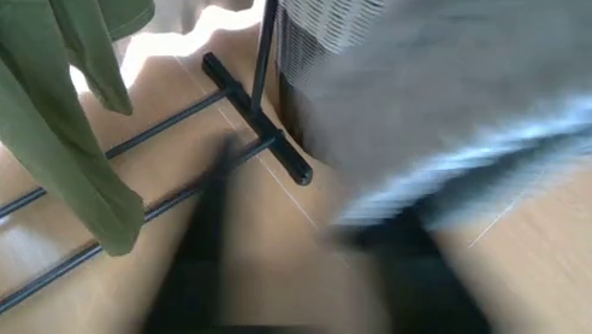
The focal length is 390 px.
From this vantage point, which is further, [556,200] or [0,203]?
[556,200]

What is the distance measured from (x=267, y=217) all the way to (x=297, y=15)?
38.9cm

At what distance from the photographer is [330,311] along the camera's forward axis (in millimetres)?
737

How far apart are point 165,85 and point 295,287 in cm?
49.1

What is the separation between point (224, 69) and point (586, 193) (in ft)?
2.879

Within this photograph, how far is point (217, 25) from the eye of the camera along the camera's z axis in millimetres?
834

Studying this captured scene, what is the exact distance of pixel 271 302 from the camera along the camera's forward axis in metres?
0.724

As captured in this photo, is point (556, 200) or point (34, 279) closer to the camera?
point (34, 279)

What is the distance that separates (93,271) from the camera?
0.653 m

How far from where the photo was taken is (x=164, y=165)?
2.467 ft

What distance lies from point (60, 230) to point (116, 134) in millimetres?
206

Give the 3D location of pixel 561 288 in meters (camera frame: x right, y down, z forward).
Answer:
(0.530, 0.244, 0.841)

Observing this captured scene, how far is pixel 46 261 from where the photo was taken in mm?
638

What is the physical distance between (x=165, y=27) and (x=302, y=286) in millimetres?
568

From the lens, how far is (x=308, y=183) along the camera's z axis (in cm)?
83.6

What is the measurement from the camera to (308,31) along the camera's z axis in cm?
58.4

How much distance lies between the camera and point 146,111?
0.780 metres

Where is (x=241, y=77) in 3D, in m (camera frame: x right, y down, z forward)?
(-0.123, -0.198, 0.858)

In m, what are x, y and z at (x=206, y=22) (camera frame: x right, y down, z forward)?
(-0.190, -0.306, 0.807)

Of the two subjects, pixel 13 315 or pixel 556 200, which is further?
pixel 556 200

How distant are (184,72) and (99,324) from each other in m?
0.519
